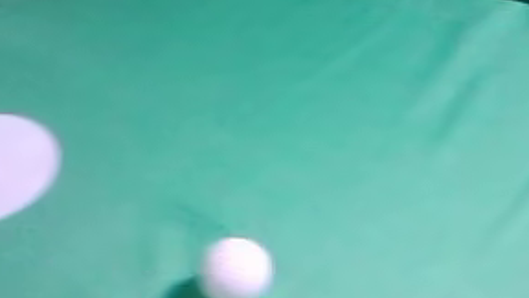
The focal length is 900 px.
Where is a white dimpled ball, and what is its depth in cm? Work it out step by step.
Location: (237, 267)
Edges: (201, 272), (272, 272)
Apparent size = 272 - 201 = 71 px
Actual size ≈ 4.3 cm
Depth = focal length × actual size / apparent size = 900 × 4.3 / 71 = 54.5 cm
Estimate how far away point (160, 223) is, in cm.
61.4
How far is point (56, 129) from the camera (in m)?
0.724
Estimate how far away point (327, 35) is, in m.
0.790
